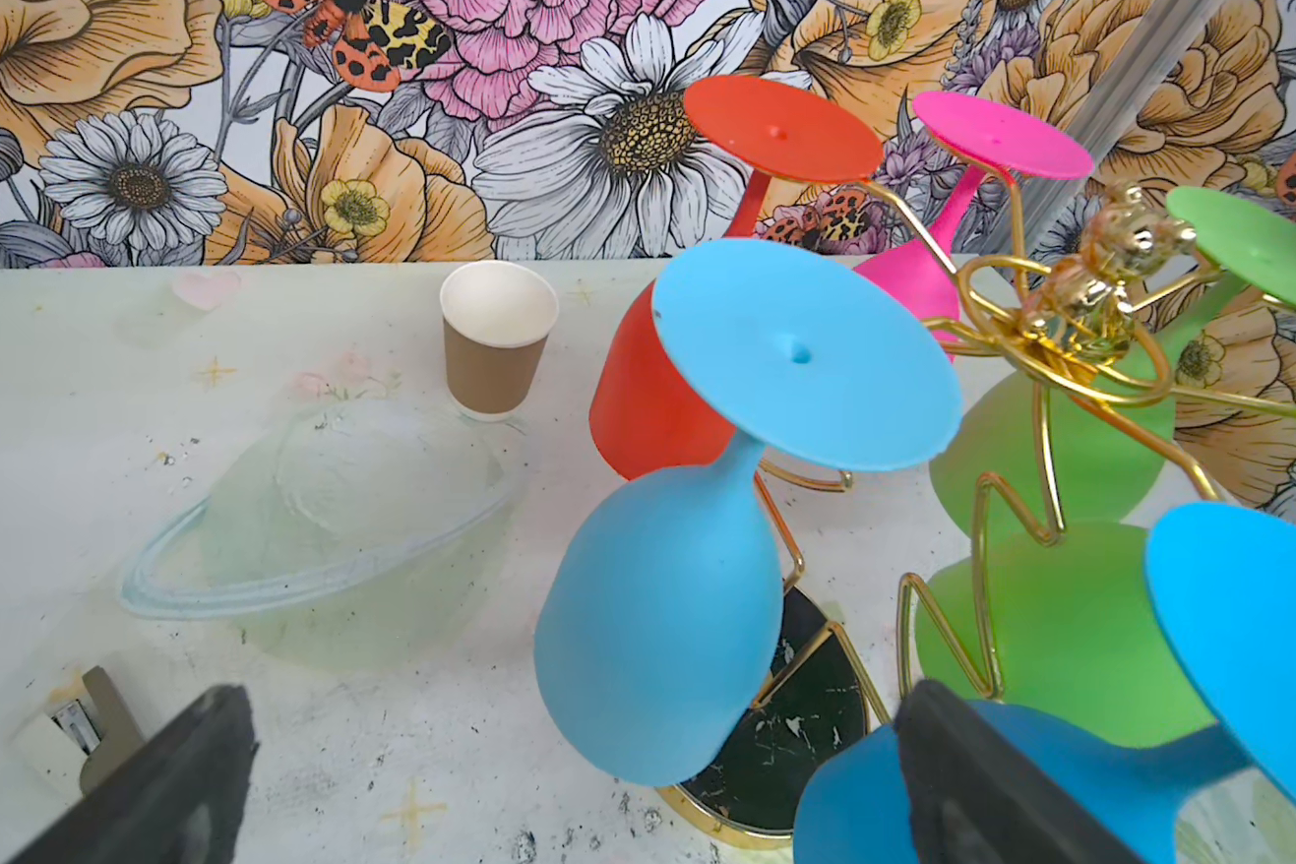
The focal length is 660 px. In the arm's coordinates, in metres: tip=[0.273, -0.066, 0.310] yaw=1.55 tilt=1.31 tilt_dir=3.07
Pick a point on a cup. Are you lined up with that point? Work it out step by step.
Cup: pixel (496, 350)
Spot straight below the gripper: below the image
Error right in the image ≈ -0.011 m
Error up in the image ≈ 0.304 m
Image right, in the arm's axes = (cos(yaw), sin(yaw)) = (cos(1.55), sin(1.55)) = (0.021, 1.000)
Image up, in the arm's axes = (-sin(yaw), cos(yaw)) = (-1.000, 0.021)
Move = error right × image right + error up × image up = -0.011 × (0.021, 1.000) + 0.304 × (-1.000, 0.021) = (-0.304, -0.005) m
Goal = tip + move = (0.273, -0.066) + (-0.304, -0.005) = (-0.031, -0.071) m
Distance to move = √((-0.304)² + (-0.005)²) = 0.304 m
Lined up (within 0.02 m)? 0.304 ≥ 0.02, so no
